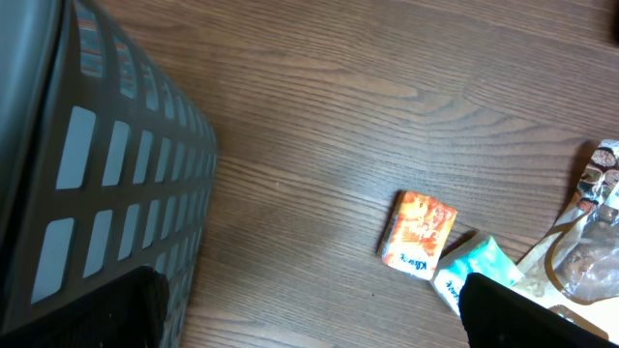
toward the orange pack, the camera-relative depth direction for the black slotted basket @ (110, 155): farther
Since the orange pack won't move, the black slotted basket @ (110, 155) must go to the right in the image to meet it.
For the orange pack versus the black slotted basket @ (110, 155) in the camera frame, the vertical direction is down.
